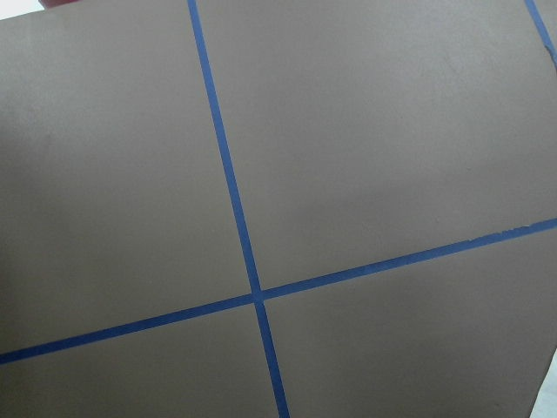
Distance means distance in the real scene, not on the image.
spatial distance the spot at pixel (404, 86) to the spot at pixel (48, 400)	508 millimetres
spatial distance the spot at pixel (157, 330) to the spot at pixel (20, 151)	259 millimetres
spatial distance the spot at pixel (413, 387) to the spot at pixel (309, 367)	105 millimetres
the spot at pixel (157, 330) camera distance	417 millimetres
